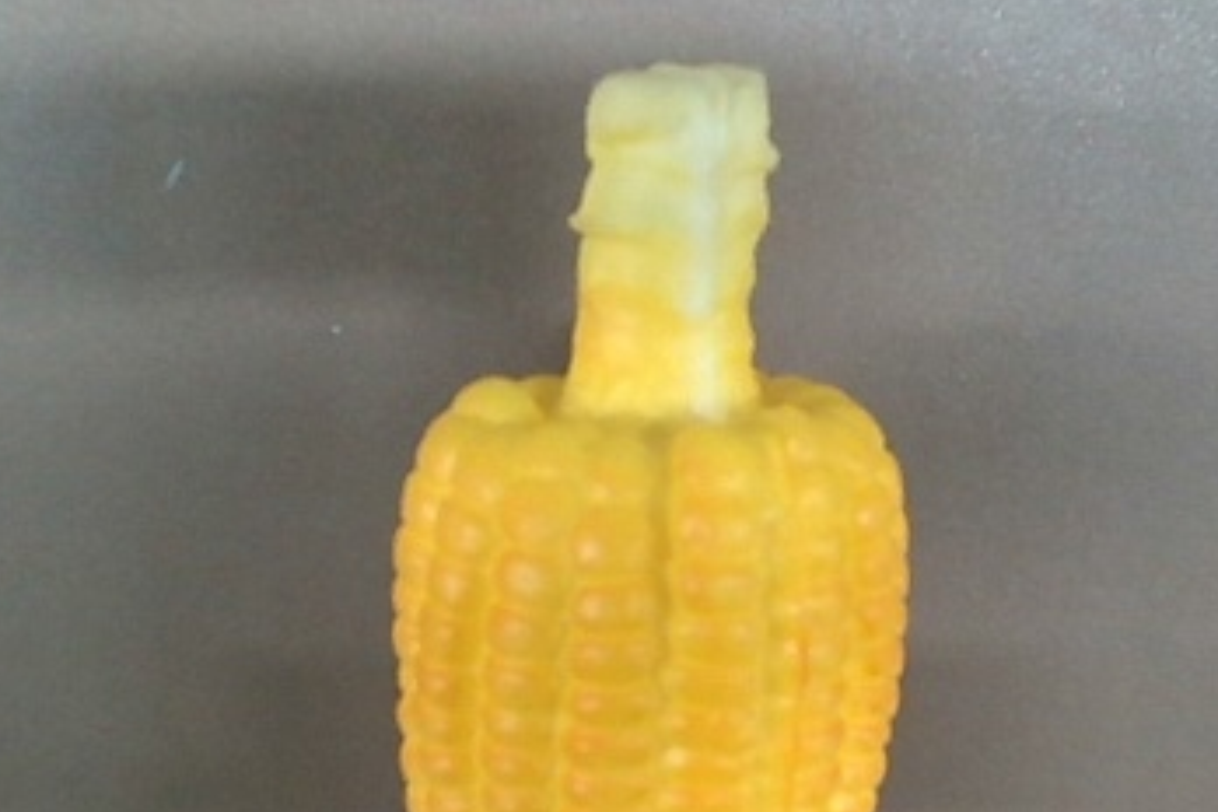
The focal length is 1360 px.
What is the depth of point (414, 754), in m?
0.134
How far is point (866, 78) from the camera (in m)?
0.185
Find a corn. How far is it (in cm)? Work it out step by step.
Pixel: (652, 537)
Edges: (400, 673), (897, 673)
Apparent size = 897 - 400 = 497 px
Physical size: about 5.0 cm
Depth = focal length * physical size / apparent size = 1360 * 5.0 / 497 = 13.7 cm
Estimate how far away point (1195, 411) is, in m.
0.197
